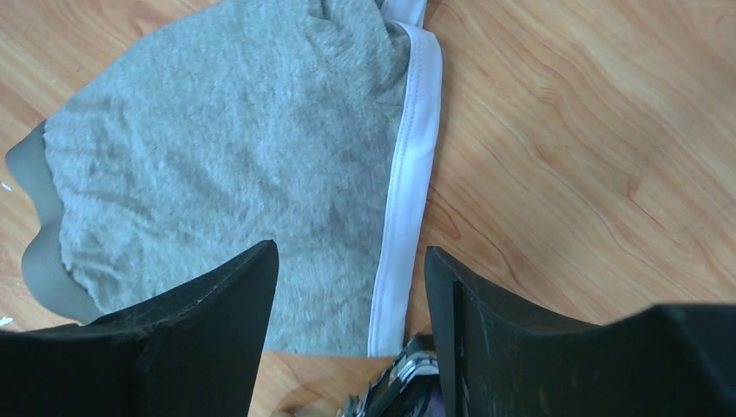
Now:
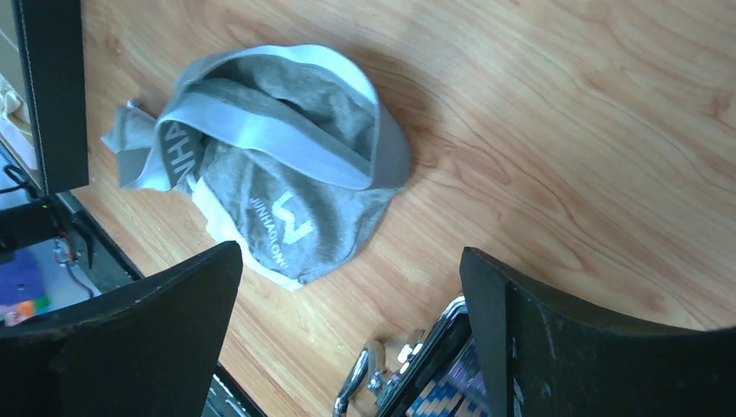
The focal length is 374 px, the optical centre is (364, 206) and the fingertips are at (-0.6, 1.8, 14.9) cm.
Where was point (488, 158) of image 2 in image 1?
[442, 213]
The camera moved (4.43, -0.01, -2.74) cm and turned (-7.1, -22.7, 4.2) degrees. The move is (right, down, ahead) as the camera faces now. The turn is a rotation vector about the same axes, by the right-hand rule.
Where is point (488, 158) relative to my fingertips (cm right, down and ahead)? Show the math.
Match in image 1: (442, 213)
Lens distortion: small
Corrected for the turn = (442, 213) rotated by (7.1, 22.7, -4.2) degrees = (621, 150)
Disparity in x = 621 - 488 = 133 px
Pixels from centre = 621 - 364 = 257 px
Depth = (focal length × move right - pixels from centre × move ahead) / disparity = (374 × 4.43 - 257 × (-2.74)) / 133 = (1656.82 - (-704.18)) / 133 = 2361 / 133 = 17.8 cm
Right of the camera = (x - centre x) × depth / focal length = (488 - 364) × 17.8 / 374 = 5.9 cm
Down from the camera = (y - centre y) × depth / focal length = (158 - 206) × 17.8 / 374 = -2.3 cm
Offset = (right, down, depth) - fingertips = (5.9, -2.3, 17.8) - (-0.6, 1.8, 14.9) = (6.5, -4.1, 2.9) cm
Would the fingertips close on that exact spot? no
